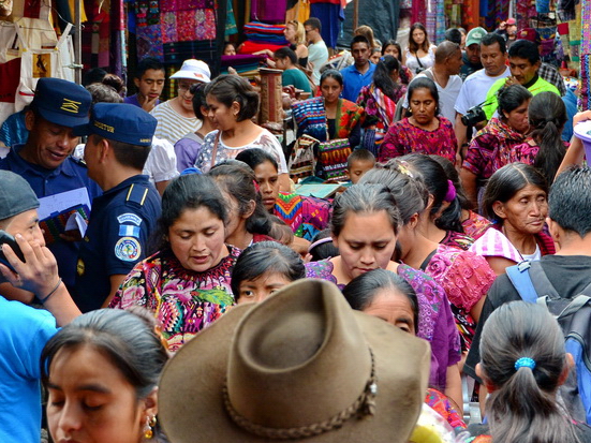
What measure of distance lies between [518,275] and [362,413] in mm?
1973

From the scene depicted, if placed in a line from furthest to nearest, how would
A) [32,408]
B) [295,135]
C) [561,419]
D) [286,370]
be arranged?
1. [295,135]
2. [32,408]
3. [561,419]
4. [286,370]

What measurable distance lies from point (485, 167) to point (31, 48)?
3.10 m

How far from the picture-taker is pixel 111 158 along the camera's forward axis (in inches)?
194

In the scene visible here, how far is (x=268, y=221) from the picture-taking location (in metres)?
5.11

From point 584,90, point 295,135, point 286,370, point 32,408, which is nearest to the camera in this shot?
point 286,370

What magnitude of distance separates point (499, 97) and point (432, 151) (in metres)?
0.97

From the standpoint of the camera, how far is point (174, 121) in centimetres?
802

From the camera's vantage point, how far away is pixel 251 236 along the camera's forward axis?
5.08 m

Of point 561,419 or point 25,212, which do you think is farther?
point 25,212

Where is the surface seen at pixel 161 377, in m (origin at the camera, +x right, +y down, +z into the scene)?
(-0.22, 0.26, 1.77)

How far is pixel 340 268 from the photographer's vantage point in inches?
165

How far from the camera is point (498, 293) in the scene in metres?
3.59

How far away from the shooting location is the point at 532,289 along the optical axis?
3.46m

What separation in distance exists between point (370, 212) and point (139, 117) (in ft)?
4.60

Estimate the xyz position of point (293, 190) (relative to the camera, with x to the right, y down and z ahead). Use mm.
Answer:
(-14, -198, 6862)

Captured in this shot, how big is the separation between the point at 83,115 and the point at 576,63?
13.7 feet

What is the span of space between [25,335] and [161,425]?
4.87 ft

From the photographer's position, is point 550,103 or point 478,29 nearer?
point 550,103

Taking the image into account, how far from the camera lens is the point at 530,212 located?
5.05 m

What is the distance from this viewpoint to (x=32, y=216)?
3454 millimetres

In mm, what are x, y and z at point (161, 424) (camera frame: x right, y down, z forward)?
(-212, 321, 1700)

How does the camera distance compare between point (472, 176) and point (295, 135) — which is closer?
point (472, 176)
